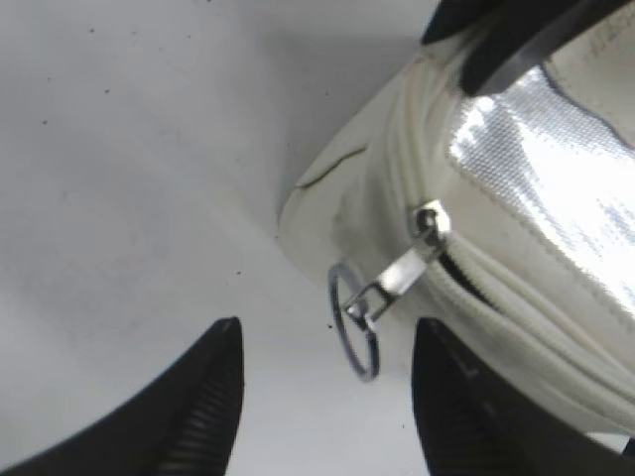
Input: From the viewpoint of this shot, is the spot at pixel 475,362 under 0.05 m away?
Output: Nope.
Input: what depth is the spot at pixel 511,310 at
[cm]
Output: 11.3 cm from the camera.
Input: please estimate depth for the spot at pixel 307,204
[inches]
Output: Roughly 8.9 in.
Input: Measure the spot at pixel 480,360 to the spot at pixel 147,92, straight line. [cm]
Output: Around 20.3 cm.
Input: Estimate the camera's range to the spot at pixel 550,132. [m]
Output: That's 0.127 m.
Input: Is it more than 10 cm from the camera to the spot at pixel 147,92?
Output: Yep.
